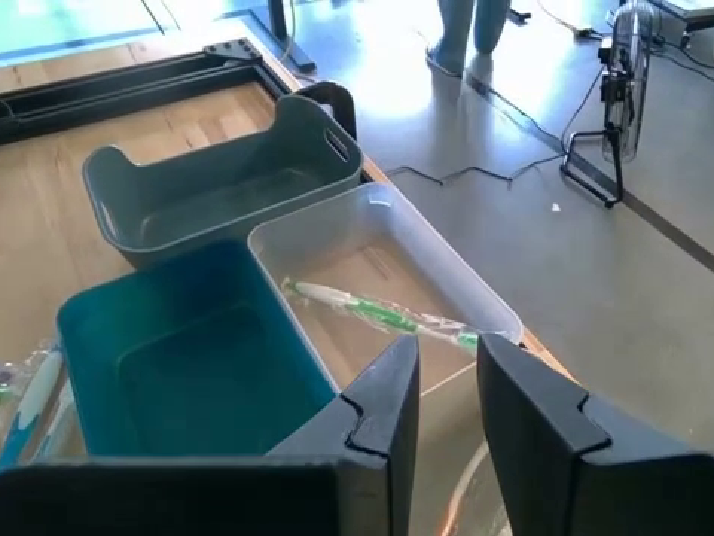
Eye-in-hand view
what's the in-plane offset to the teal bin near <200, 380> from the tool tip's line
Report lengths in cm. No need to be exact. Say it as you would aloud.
left: sixteen centimetres and down: fifteen centimetres
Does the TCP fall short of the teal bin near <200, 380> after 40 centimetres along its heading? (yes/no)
no
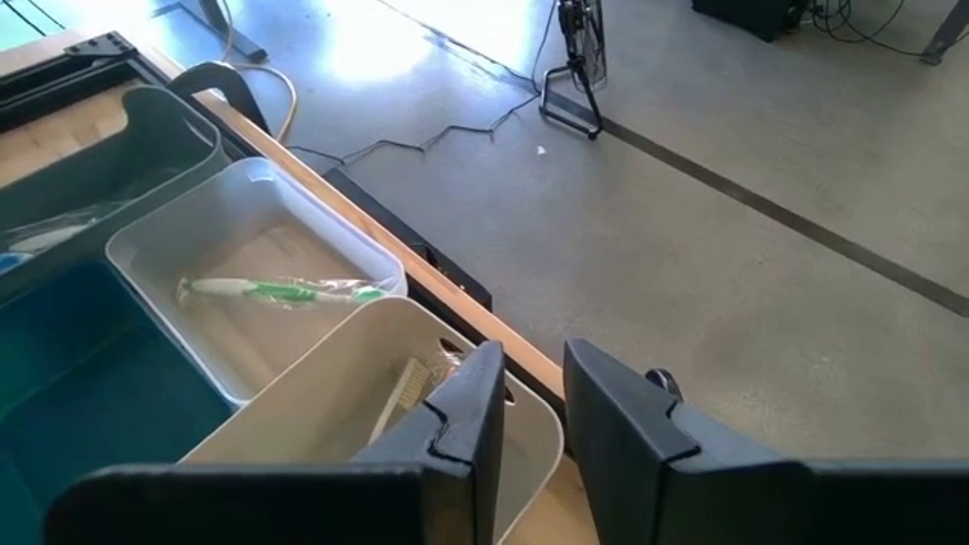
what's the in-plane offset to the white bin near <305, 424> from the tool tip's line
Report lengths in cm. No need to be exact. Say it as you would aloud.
left: twelve centimetres and down: thirteen centimetres
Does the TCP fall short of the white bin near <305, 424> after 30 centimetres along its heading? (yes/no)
no
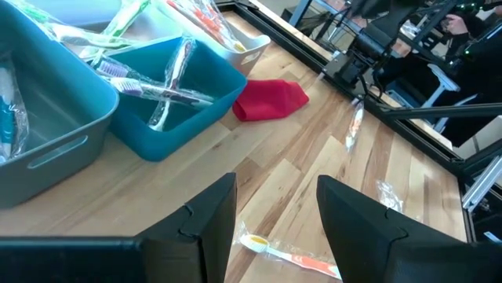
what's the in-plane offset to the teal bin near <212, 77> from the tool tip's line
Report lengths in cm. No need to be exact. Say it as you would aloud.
left: eight centimetres and up: two centimetres
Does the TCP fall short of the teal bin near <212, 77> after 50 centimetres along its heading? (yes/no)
no
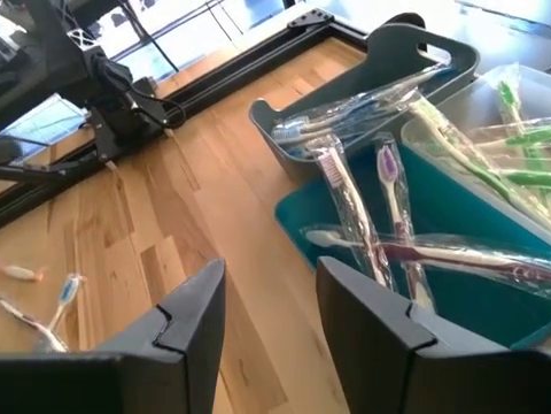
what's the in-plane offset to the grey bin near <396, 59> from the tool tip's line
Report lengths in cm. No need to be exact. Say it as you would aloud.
right: seventeen centimetres and up: seven centimetres
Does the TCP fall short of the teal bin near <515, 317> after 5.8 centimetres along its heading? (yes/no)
yes
